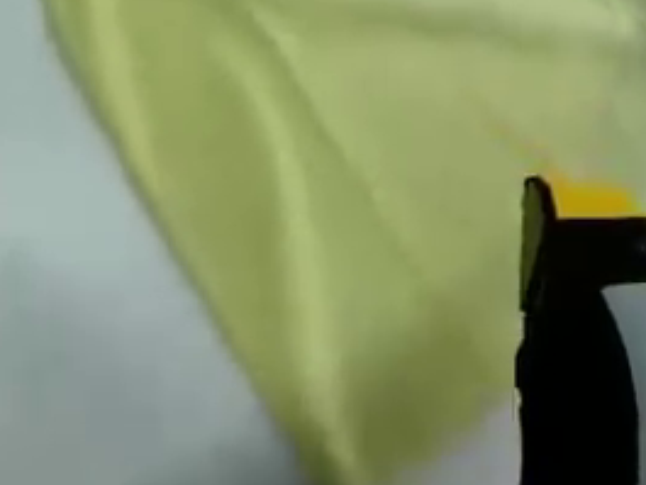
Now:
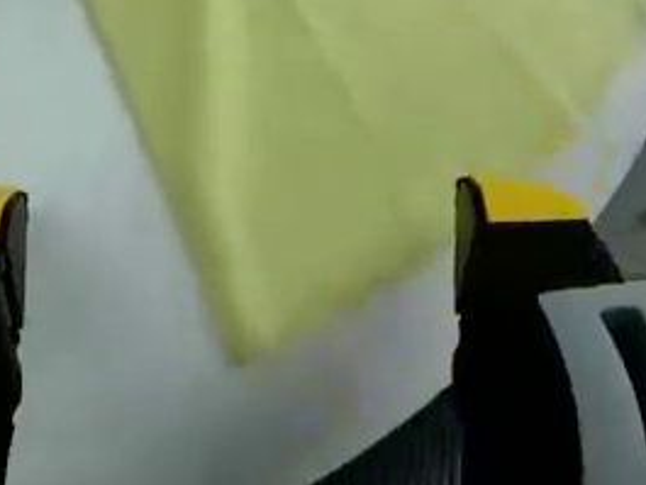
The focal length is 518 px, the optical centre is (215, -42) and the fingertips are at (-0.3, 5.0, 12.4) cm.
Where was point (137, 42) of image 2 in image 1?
[216, 260]
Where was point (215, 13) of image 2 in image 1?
[288, 212]
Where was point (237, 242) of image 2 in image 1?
[329, 419]
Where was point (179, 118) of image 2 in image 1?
[262, 317]
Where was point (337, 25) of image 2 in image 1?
[404, 197]
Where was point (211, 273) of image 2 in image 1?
[304, 447]
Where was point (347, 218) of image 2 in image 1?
[426, 376]
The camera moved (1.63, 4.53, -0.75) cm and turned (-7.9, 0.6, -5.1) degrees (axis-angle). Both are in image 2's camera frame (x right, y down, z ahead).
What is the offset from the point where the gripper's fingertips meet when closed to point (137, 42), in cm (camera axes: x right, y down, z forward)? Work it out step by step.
Same point in image 1: (216, 260)
Lens distortion: too large to triangulate
Depth by eye ~ 16.2 cm
Right of the camera = (x - centre x) * depth / focal length = (137 - 215) * 16.2 / 518 = -2.4 cm
Down from the camera = (y - centre y) * depth / focal length = (42 - (-42)) * 16.2 / 518 = 2.6 cm
Offset = (right, down, depth) - fingertips = (-2.4, 2.6, 16.2) - (-0.3, 5.0, 12.4) = (-2.1, -2.4, 3.8) cm
Would closing now pinch that exact spot? no
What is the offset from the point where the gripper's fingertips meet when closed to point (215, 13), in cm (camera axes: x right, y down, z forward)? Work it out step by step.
Same point in image 1: (288, 212)
Lens distortion: too large to triangulate
Depth by eye ~ 17.4 cm
Right of the camera = (x - centre x) * depth / focal length = (215 - 215) * 17.4 / 518 = 0.0 cm
Down from the camera = (y - centre y) * depth / focal length = (13 - (-42)) * 17.4 / 518 = 1.8 cm
Offset = (right, down, depth) - fingertips = (0.0, 1.8, 17.4) - (-0.3, 5.0, 12.4) = (0.3, -3.2, 5.0) cm
Would closing now pinch that exact spot? no
